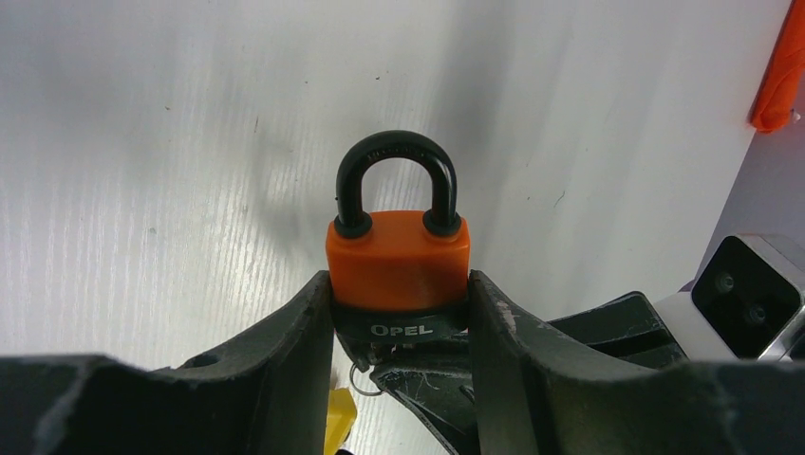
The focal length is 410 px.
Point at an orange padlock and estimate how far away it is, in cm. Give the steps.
Location: (398, 251)
Opposite edges: (327, 237), (469, 237)
Apparent span = 469 - 327 = 142 px
Physical span ~ 4.0 cm
Distance from the camera = focal length * physical span / apparent span = 410 * 4.0 / 142 = 11.5 cm
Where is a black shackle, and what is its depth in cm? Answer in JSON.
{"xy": [389, 144], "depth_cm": 9.9}
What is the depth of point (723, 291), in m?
0.175
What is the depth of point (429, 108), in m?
0.255
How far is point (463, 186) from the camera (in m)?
0.291
